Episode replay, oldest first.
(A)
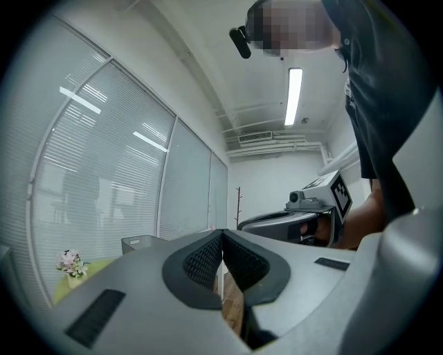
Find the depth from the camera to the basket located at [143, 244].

0.60 metres

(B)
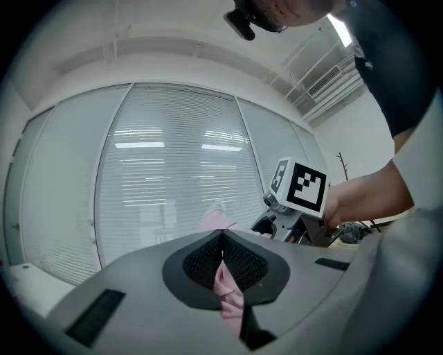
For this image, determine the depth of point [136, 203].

0.45 metres

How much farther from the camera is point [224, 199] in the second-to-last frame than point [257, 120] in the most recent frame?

1.67 metres

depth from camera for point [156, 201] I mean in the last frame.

0.50 metres

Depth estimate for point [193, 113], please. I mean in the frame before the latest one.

1.65 metres

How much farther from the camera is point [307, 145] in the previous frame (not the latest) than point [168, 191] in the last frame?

1.79 metres

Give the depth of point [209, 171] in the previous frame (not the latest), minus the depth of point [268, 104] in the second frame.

0.76 metres

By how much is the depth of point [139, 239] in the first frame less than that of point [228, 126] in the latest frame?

0.25 metres

